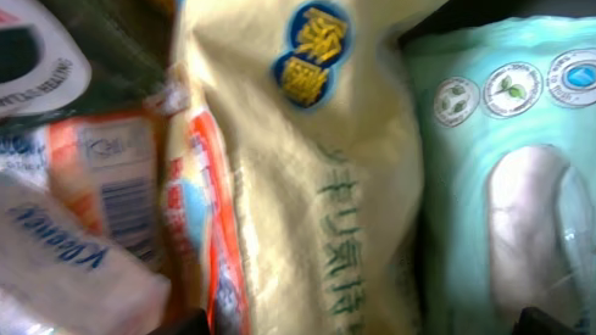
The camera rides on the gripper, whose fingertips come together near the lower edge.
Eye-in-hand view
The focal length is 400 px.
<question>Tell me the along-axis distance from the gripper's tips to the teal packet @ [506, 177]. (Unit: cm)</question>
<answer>2.2 cm.</answer>
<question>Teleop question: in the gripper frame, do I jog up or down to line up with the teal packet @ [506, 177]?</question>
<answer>Up.</answer>
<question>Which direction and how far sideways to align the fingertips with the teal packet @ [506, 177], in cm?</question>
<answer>Right by 3.8 cm.</answer>
